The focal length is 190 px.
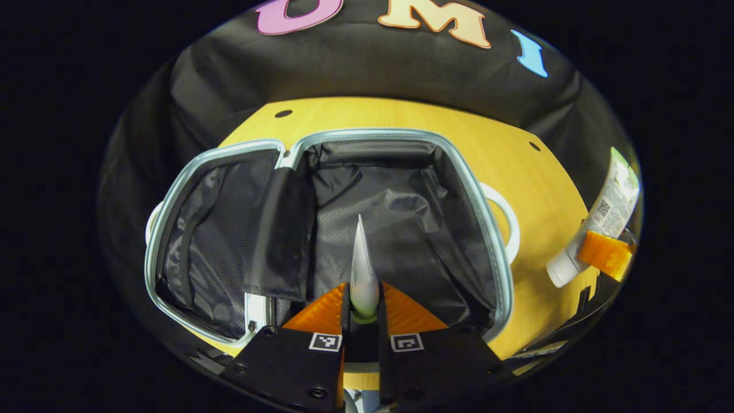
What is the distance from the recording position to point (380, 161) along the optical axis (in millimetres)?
274

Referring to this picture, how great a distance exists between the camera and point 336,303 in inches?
4.13

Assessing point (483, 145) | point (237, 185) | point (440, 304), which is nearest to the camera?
point (440, 304)

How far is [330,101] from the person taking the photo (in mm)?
457

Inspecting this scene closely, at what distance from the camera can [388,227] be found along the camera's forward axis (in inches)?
9.09

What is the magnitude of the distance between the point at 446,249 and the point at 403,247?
0.06m

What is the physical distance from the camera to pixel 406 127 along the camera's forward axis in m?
0.39

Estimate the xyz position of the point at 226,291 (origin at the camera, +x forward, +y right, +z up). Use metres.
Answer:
(0.155, -0.172, -0.111)

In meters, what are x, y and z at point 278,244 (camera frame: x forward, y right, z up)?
(0.164, -0.087, -0.037)

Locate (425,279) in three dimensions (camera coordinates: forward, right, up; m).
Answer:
(0.190, 0.067, -0.088)

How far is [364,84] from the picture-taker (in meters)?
0.42

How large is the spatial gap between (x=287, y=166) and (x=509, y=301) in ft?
0.99

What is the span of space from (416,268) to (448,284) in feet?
0.15

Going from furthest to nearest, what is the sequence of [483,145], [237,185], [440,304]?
[483,145] > [237,185] > [440,304]

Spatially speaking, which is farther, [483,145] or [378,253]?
[483,145]

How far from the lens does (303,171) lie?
23.5cm

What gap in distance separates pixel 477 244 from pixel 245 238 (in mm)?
278

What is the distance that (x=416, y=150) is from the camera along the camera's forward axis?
0.26m

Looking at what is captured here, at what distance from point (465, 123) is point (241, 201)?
1.968 feet

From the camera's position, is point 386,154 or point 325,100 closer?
point 386,154

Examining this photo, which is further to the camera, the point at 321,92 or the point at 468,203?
the point at 321,92

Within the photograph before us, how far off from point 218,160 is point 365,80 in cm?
45.6

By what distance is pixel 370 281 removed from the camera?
0.11m
